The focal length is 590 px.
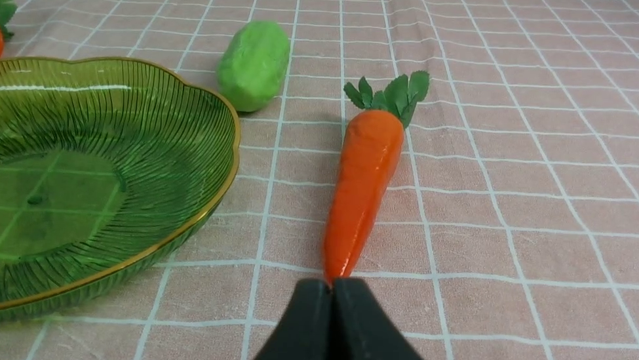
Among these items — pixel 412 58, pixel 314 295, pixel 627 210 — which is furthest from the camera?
pixel 412 58

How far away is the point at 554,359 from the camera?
11.17 inches

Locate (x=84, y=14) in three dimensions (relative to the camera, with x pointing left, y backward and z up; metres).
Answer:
(0.240, -0.605, 0.169)

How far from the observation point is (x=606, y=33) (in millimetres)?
618

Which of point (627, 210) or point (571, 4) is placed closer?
point (627, 210)

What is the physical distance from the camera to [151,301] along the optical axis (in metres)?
0.298

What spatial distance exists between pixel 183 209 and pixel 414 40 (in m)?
0.330

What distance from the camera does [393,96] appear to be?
420 millimetres

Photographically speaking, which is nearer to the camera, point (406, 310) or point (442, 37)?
point (406, 310)

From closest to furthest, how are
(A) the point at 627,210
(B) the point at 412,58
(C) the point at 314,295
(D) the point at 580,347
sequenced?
(C) the point at 314,295 < (D) the point at 580,347 < (A) the point at 627,210 < (B) the point at 412,58

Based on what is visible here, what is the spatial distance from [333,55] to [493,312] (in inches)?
12.49

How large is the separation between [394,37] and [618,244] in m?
0.316

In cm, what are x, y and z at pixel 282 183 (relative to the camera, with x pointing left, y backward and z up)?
(2.4, -38.5, -0.3)

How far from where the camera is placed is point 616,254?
343 mm

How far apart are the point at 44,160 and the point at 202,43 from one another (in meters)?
0.219

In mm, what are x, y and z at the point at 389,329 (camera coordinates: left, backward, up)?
(-11, -93, -23)

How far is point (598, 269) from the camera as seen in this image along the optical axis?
0.334 metres

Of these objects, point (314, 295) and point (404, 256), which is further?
point (404, 256)

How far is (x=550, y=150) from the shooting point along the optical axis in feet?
1.415

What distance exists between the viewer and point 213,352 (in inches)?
10.81

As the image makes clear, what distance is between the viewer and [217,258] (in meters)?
0.322

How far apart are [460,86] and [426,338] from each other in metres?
0.279

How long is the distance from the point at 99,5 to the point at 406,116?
389 mm
